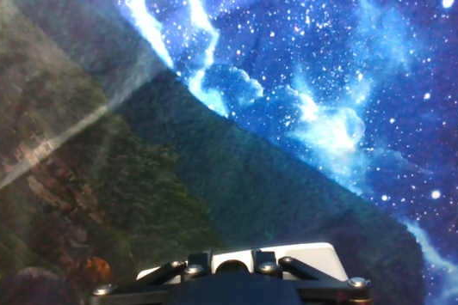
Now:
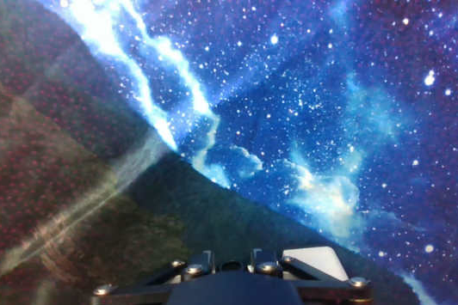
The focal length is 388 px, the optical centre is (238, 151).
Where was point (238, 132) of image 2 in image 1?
[238, 52]
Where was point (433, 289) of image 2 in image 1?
[438, 239]
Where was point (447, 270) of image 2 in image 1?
[454, 219]
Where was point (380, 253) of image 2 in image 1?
[384, 197]
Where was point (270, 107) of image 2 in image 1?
[275, 24]
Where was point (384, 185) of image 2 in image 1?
[392, 120]
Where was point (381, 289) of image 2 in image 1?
[383, 237]
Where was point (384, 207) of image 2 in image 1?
[390, 145]
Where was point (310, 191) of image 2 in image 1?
[312, 123]
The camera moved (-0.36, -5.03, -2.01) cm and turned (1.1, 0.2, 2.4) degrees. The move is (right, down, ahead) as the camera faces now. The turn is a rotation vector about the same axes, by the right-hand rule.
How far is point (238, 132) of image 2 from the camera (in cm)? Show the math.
Same point in image 1: (238, 52)
Lens distortion: small
Corrected for the turn = (238, 52) rotated by (-1.1, -0.2, -2.4) degrees = (233, 60)
Shift in y = 60 - 132 = -72 px
Pixels from centre = 60 - 151 = -91 px
Depth = (focal length * move down - pixels from centre * move ahead) / shift = (388 * (-5.03) - (-91) * (-2.01)) / (-72) = (-1951.64 - 182.91) / (-72) = -2134.55 / (-72) = 29.6 cm
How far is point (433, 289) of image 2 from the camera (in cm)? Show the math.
Same point in image 1: (438, 239)
Lens distortion: small
Corrected for the turn = (438, 239) rotated by (-1.1, -0.2, -2.4) degrees = (441, 238)
Shift in y = 238 - 289 = -51 px
Pixels from centre = 238 - 151 = 87 px
Depth = (focal length * move down - pixels from centre * move ahead) / shift = (388 * (-5.03) - 87 * (-2.01)) / (-51) = (-1951.64 - (-174.87)) / (-51) = -1776.77 / (-51) = 34.8 cm
